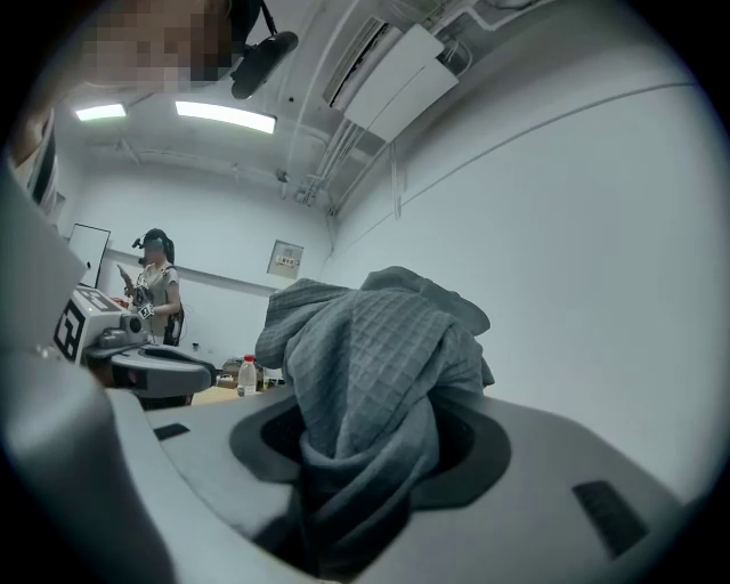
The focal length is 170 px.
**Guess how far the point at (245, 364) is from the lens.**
20.3 inches

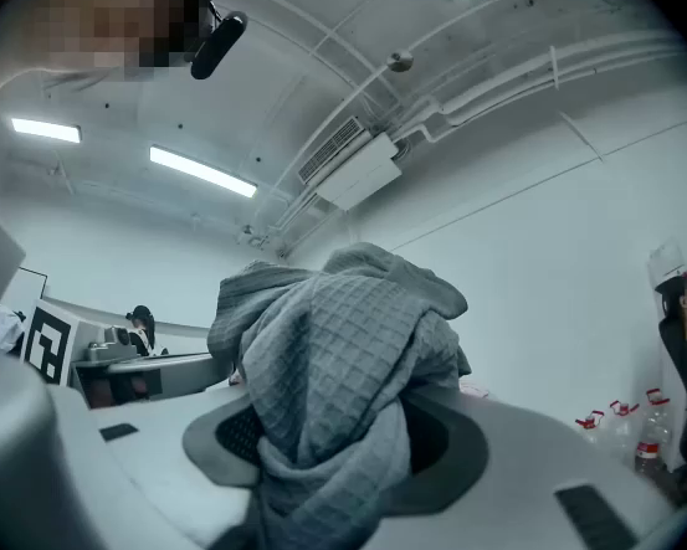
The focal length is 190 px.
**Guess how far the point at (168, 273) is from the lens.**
84.4 inches

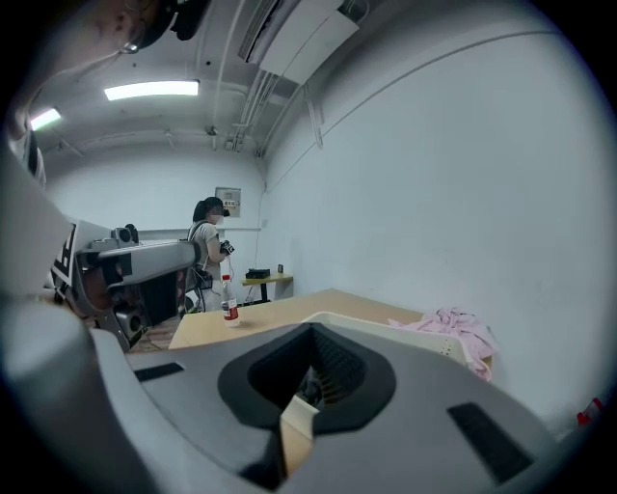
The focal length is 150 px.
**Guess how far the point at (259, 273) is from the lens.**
71.7 inches

